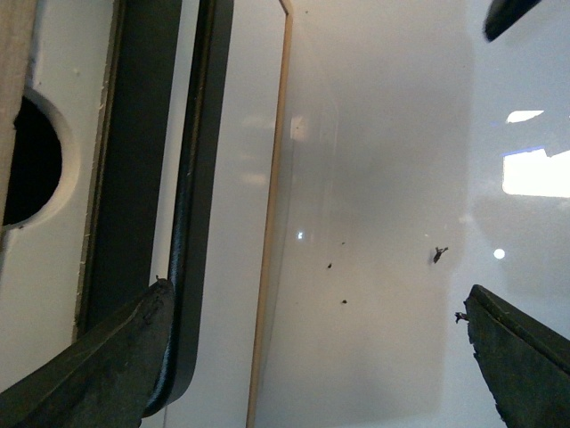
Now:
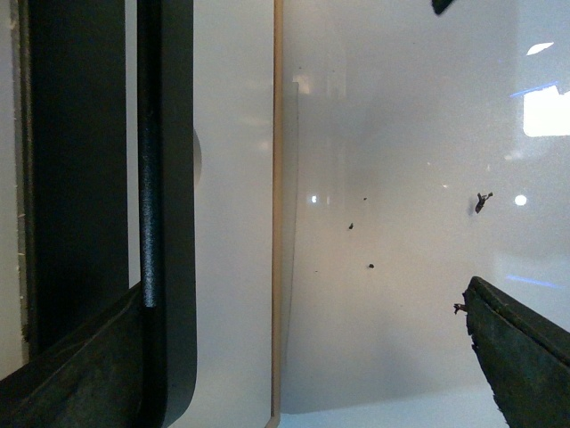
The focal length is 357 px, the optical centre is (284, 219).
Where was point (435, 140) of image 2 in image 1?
[404, 198]
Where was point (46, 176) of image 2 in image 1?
[107, 209]
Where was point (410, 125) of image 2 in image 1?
[384, 184]
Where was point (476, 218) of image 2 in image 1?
[434, 268]
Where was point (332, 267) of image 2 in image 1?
[311, 300]
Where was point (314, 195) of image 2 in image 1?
[301, 232]
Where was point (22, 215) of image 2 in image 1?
[88, 235]
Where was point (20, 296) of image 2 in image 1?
[77, 293]
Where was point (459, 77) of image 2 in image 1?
[426, 149]
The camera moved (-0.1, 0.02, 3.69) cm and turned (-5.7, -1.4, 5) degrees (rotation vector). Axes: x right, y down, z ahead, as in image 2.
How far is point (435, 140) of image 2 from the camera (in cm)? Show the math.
Match in image 1: (404, 198)
Lens distortion: small
With the camera's turn undone = (404, 198) rotated by (5.7, 1.4, -5) degrees = (411, 151)
Parallax in x = 411 - 435 = -24 px
Pixels from centre = 411 - 284 = 127 px
Depth = (focal length * move right - pixels from centre * move ahead) / parallax = (357 * (-0.1) - 127 * 3.69) / (-24) = (-35.7 - 468.63) / (-24) = -504.33 / (-24) = 21.0 cm
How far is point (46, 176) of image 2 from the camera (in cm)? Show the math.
Match in image 1: (107, 209)
Lens distortion: small
With the camera's turn undone = (107, 209) rotated by (5.7, 1.4, -5) degrees = (115, 189)
Parallax in x = 115 - 46 = 69 px
Pixels from centre = 115 - 284 = -169 px
Depth = (focal length * move right - pixels from centre * move ahead) / parallax = (357 * (-0.1) - (-169) * 3.69) / 69 = (-35.7 - (-623.61)) / 69 = 587.91 / 69 = 8.5 cm
